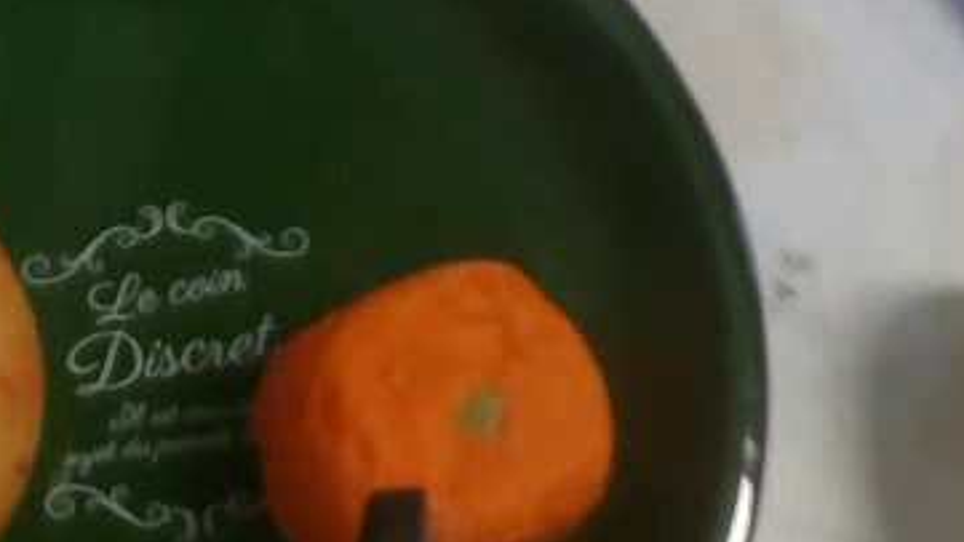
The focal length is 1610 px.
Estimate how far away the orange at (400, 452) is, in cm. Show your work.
Physical size: about 6.2 cm
Edges: (279, 525), (587, 343)
Apparent size = sqrt((587 - 279)^2 + (525 - 343)^2) = 358 px
Distance = focal length * physical size / apparent size = 1610 * 6.2 / 358 = 27.9 cm
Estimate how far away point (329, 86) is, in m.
0.32
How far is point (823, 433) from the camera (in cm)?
33.0
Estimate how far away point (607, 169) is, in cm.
31.6
